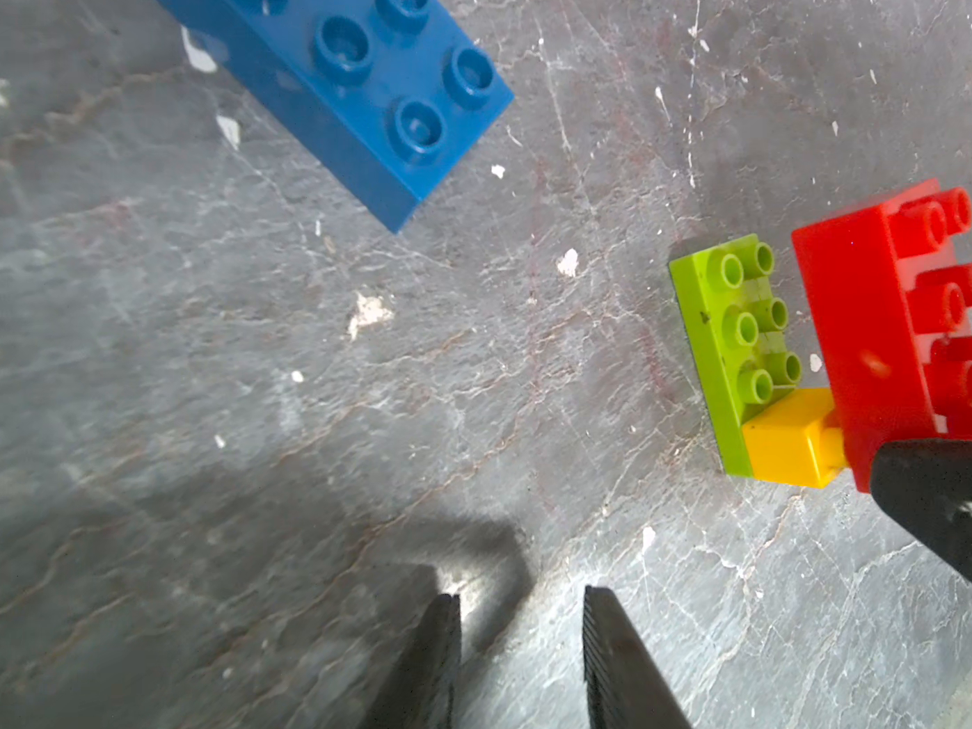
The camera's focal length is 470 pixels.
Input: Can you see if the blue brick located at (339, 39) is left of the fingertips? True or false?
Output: True
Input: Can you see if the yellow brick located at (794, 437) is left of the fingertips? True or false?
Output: False
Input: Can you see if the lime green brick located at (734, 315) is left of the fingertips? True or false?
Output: False
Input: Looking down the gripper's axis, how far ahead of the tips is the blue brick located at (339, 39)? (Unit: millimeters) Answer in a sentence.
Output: Projected onto the approach axis, the distance from the fingertips to the blue brick located at (339, 39) comes to 30mm.
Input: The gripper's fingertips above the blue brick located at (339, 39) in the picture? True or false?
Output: False.
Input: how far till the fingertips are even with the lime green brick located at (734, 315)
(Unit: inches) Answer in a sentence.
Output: The approach depth from the fingertips to the lime green brick located at (734, 315) is about 2.4in.
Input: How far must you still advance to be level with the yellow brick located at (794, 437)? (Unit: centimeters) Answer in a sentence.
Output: In the gripper's forward direction, the gap from the tips to the yellow brick located at (794, 437) measures 3.6cm.
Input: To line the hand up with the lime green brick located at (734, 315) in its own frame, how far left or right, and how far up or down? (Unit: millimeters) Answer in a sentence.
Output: To line the gripper up with the lime green brick located at (734, 315) in its own frame, it should move 60mm to the right and 39mm up.
